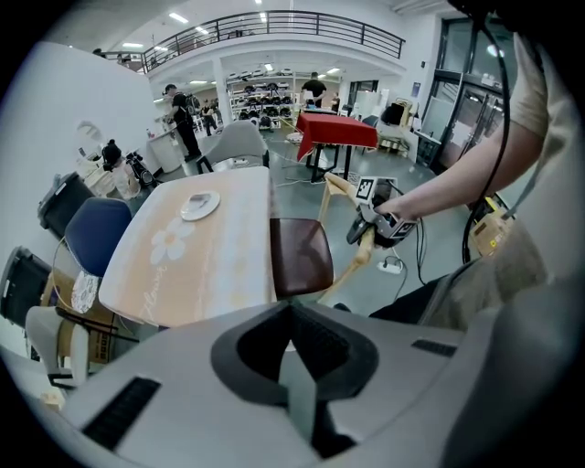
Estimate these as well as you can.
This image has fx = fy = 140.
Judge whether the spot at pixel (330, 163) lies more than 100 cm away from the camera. yes
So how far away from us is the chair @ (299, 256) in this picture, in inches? 23.1 in
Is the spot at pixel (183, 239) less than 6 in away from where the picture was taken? no
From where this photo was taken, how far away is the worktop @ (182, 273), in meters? 0.286 m
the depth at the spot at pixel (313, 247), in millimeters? 614 mm
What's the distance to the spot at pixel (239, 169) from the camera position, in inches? 22.6 in
